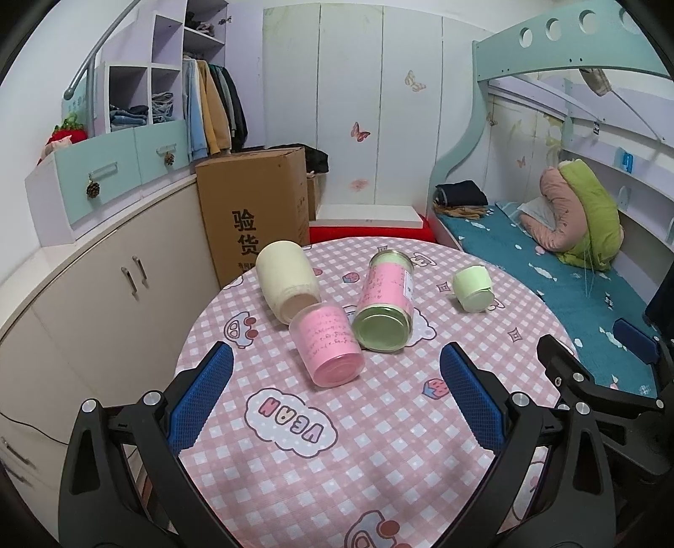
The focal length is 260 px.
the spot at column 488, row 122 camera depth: 52 inches.
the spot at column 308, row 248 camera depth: 20 inches.
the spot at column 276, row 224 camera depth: 42 inches.
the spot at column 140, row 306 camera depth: 27 inches.
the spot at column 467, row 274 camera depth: 13 inches.
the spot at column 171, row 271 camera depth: 34 inches.
